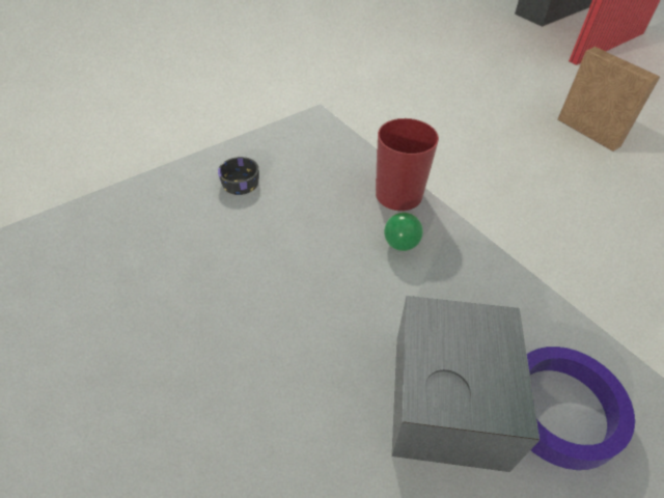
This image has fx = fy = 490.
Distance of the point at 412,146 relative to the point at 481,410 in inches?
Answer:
13.3
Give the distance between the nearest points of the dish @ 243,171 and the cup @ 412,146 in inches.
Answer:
5.7
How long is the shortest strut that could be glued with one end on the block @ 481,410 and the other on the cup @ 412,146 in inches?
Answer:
6.9
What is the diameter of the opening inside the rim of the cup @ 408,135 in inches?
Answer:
2.5
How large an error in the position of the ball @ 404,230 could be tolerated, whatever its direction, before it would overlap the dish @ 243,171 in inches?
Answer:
6.8
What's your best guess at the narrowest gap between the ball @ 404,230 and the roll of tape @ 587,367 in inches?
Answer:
6.2
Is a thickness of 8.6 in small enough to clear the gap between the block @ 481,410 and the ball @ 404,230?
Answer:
No
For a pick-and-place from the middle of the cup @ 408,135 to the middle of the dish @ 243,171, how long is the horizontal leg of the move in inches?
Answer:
7.9
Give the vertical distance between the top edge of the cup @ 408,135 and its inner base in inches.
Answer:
3.4
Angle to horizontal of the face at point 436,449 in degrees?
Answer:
90
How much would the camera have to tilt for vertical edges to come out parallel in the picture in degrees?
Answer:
49
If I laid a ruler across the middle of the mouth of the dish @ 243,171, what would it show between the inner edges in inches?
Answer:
1.8
